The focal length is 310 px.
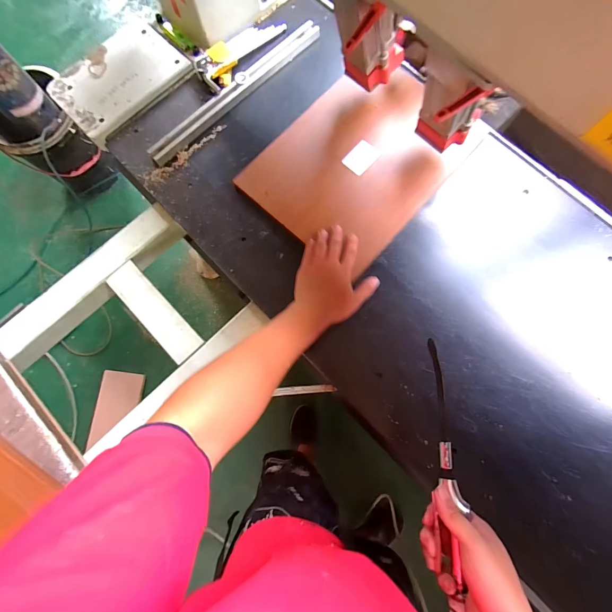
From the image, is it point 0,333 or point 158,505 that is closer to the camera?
point 158,505

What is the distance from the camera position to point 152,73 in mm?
635

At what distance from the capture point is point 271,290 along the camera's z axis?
564mm

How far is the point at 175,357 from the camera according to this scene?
22.16 inches

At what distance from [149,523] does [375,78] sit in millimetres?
647

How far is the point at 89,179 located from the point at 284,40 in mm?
1213

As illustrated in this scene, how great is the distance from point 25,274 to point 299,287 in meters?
1.688

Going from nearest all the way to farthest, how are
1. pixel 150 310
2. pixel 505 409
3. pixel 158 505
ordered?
pixel 158 505, pixel 505 409, pixel 150 310

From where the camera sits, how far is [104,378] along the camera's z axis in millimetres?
1377

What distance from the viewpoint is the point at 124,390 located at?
1.366 m

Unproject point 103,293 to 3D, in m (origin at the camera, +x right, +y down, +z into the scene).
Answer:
(-0.404, -0.026, 0.625)

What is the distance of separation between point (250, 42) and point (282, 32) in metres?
0.073

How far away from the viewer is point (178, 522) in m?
0.225

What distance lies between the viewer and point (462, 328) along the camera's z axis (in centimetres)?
54.2

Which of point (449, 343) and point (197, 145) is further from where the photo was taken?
point (197, 145)

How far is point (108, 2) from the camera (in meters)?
1.868

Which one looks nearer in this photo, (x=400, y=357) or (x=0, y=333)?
(x=400, y=357)

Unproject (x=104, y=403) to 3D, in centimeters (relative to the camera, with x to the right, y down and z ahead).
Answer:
(-86.8, 42.2, 135.4)

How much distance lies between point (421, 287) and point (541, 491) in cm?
36.8

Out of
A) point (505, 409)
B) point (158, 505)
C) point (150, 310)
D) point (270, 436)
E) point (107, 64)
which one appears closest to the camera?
point (158, 505)

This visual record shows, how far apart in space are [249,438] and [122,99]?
3.865ft

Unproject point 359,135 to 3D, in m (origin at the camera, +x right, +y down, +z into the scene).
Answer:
(0.101, -0.320, 0.590)

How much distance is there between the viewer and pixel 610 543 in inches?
18.93
